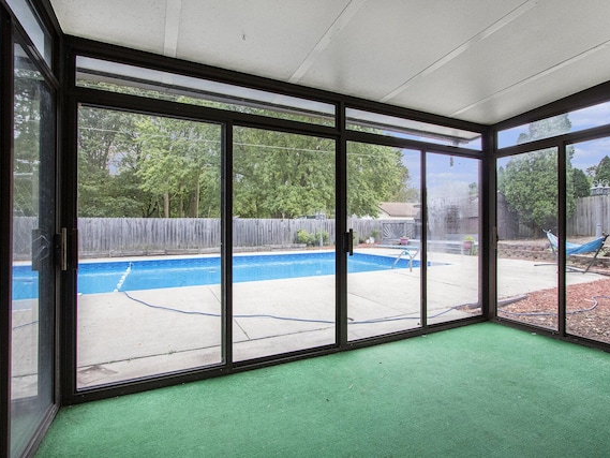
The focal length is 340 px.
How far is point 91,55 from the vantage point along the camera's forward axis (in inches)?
97.4

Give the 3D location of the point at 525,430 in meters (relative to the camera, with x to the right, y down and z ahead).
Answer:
(1.30, 1.18, 1.96)

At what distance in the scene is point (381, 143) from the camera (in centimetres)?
355

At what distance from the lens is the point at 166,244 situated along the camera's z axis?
279cm

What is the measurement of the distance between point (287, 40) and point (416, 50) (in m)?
0.96

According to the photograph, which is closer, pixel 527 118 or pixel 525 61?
pixel 525 61

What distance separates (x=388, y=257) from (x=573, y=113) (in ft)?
7.96

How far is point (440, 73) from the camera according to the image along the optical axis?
2.88 metres

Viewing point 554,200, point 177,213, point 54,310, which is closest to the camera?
point 54,310

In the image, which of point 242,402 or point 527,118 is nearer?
point 242,402

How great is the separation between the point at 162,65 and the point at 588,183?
410 centimetres

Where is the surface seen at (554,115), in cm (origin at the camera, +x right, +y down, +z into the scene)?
(268, -122, 356)

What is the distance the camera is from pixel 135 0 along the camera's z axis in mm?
2003

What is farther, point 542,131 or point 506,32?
point 542,131

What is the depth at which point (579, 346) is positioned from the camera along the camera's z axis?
3.31m

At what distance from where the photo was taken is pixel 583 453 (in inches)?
68.8

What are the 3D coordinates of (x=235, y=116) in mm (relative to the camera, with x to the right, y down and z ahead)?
(-583, -947, 2871)

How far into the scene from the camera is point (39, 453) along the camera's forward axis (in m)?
1.85

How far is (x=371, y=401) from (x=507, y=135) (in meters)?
3.54

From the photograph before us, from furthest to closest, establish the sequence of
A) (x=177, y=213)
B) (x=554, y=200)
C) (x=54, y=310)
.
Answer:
(x=554, y=200) > (x=177, y=213) > (x=54, y=310)

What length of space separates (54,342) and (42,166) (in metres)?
1.14

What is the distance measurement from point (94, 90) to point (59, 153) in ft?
1.71

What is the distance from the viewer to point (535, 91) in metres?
3.24
